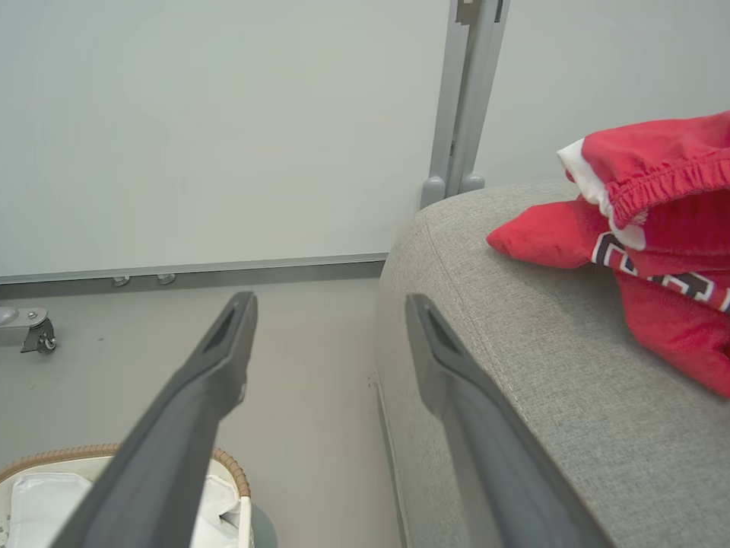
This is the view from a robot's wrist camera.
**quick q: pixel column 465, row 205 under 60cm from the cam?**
Yes

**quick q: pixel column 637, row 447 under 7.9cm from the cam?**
No

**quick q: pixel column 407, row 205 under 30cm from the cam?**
No

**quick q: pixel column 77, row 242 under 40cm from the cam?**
No

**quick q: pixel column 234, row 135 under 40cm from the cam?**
No

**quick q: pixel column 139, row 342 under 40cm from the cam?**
No

